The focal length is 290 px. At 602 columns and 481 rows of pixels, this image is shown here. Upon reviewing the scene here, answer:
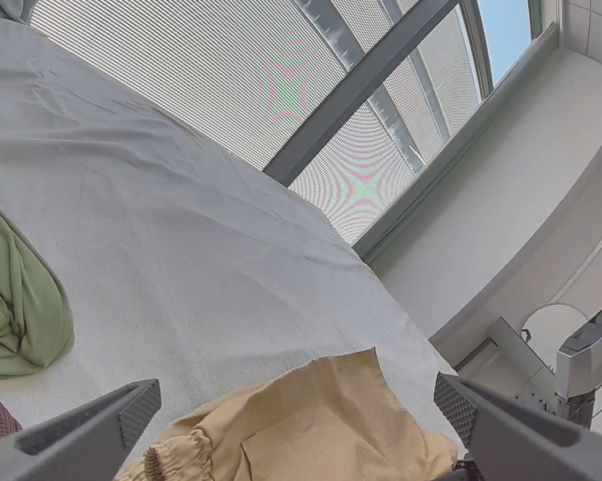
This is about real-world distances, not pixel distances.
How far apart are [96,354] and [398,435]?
415 millimetres

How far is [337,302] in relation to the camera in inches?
27.24

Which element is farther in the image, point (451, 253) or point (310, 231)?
point (451, 253)

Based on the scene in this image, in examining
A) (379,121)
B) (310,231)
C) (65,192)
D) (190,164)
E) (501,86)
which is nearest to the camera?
(65,192)

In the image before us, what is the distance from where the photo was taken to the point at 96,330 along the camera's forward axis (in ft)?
0.656

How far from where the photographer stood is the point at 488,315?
229.3 centimetres

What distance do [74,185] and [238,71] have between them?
3.416 ft

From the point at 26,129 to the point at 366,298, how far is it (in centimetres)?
93.3

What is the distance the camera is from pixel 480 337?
2288 mm

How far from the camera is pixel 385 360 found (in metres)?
0.614

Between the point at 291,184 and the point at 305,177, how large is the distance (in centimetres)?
9.6

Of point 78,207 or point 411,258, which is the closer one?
point 78,207

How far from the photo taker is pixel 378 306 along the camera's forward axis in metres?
0.969

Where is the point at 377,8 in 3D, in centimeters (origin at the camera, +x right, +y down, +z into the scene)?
(39.5, -116.3, 121.2)

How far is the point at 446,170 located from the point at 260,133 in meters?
1.469

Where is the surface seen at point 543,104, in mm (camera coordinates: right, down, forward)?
(1914, -1059, 1786)

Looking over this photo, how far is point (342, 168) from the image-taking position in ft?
5.673

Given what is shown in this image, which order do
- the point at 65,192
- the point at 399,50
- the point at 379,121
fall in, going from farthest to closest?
the point at 379,121 → the point at 399,50 → the point at 65,192

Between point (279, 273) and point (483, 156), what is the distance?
2133mm

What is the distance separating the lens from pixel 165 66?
36.81 inches

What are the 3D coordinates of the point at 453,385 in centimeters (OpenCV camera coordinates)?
(5.0, 4.8, 8.5)

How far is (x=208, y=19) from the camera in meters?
0.896
